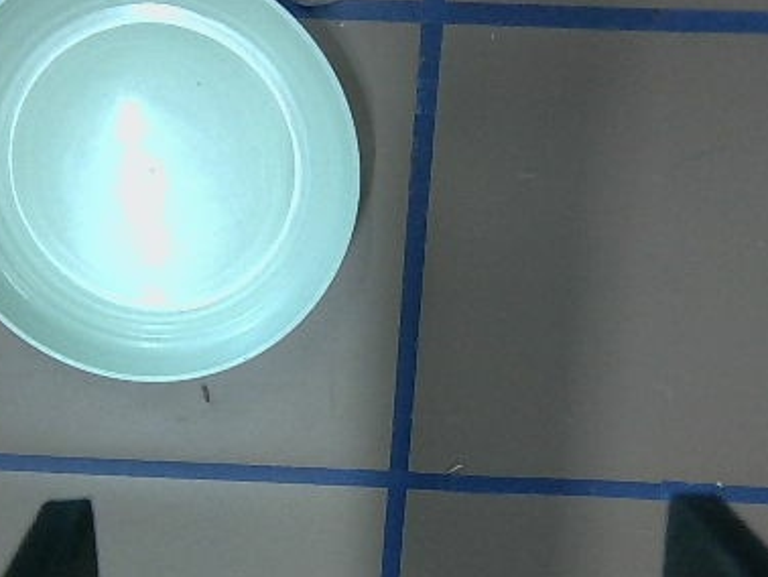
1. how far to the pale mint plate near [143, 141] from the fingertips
~0.319 m
